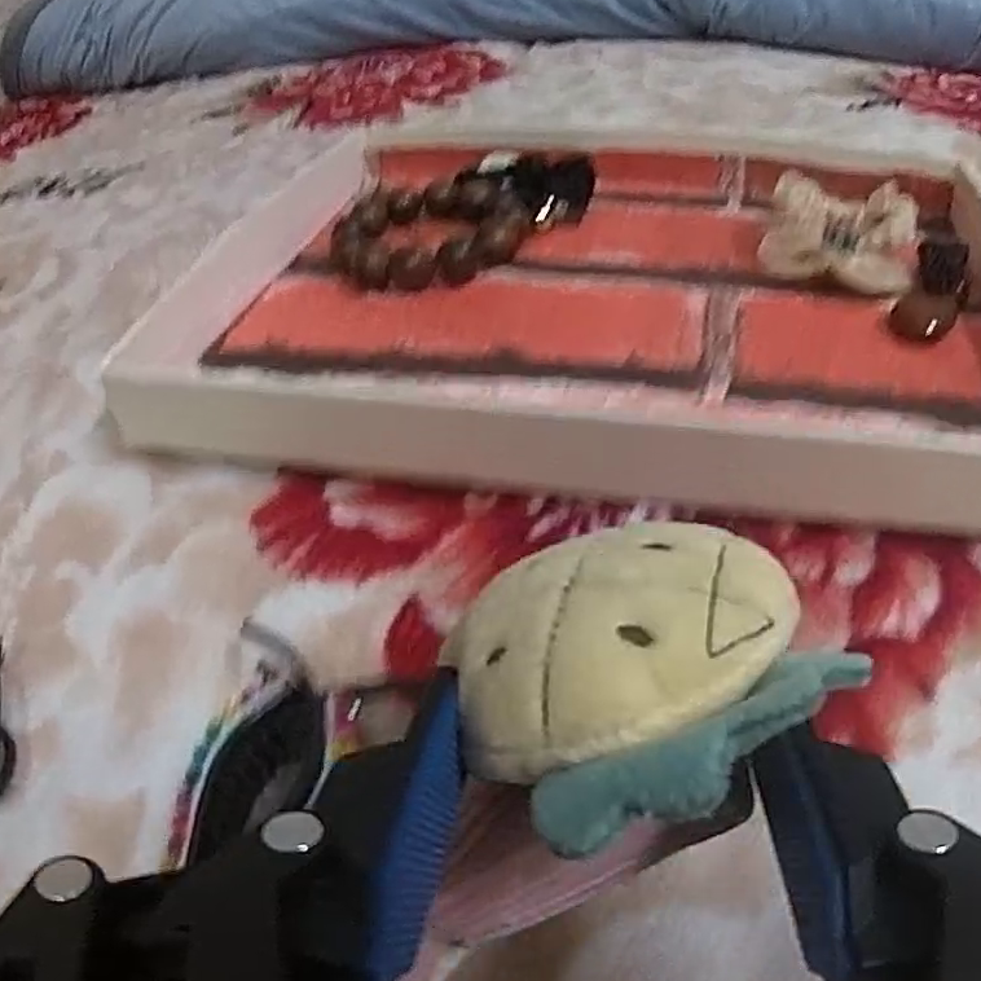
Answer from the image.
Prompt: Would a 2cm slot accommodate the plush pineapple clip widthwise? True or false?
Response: False

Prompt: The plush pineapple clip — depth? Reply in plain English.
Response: From the look of it, the plush pineapple clip is 10.1cm from the camera.

